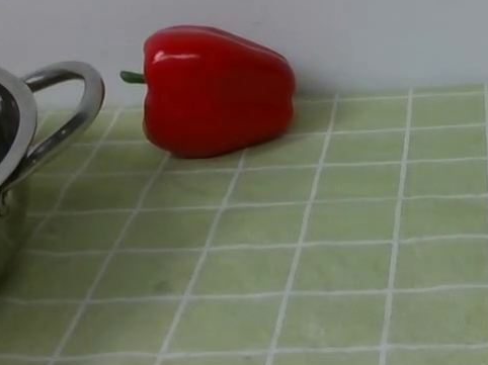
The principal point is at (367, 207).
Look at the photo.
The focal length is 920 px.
**Question:** From the gripper camera's point of view, where exactly is the red bell pepper? Please answer with x, y, z in metres using the axes x right, y down, z forward.
**Answer:** -0.078, -0.067, 0.488

